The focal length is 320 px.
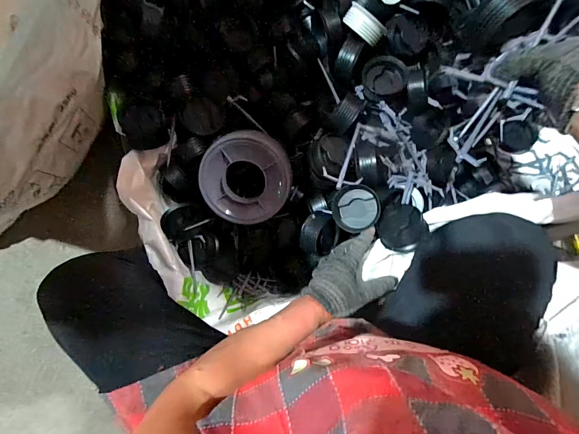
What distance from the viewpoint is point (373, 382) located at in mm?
187

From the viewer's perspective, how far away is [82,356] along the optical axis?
1.220 ft

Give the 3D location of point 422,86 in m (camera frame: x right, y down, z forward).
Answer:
(0.221, -0.217, 0.533)

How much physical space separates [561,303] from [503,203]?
0.168 metres

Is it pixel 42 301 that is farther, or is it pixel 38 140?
pixel 38 140

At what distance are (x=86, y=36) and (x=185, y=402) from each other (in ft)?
1.581

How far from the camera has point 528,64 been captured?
32.9 cm

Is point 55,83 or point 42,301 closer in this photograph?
point 42,301

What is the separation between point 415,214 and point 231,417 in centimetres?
38.3

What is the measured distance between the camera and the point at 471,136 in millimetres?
416

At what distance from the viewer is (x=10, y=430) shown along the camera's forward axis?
2.549 feet

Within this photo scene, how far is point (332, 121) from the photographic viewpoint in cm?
59.2

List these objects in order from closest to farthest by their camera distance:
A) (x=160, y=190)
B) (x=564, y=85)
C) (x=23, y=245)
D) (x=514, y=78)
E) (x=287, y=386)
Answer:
(x=287, y=386)
(x=564, y=85)
(x=514, y=78)
(x=160, y=190)
(x=23, y=245)

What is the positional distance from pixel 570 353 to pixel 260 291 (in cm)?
46.5

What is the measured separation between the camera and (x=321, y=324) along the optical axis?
17.07 inches

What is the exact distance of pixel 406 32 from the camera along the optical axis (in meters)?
0.557

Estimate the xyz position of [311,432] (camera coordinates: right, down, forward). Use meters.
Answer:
(0.013, 0.123, 0.183)

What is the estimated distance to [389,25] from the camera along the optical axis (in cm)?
55.5

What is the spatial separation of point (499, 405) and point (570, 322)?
26.0cm

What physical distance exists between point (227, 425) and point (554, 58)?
0.427 meters

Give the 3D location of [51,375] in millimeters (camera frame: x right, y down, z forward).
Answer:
(-593, 396, 800)

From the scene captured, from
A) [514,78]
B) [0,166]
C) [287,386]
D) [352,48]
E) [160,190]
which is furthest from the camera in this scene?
[160,190]

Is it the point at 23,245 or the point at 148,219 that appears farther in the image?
the point at 23,245
